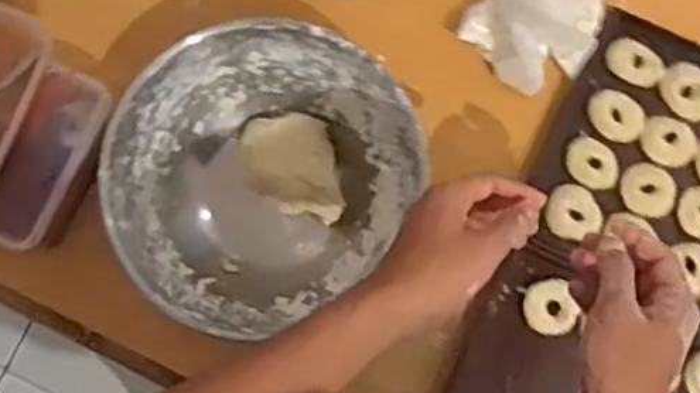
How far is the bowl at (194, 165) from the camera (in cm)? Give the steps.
Edge pixels: (95, 180), (429, 180)
Actual span ≈ 29.3 cm
Apparent span = 429 - 95 = 334 px
Focal length ≈ 830 px
Depth = focal length * actual span / apparent span = 830 * 29.3 / 334 = 72.8 cm
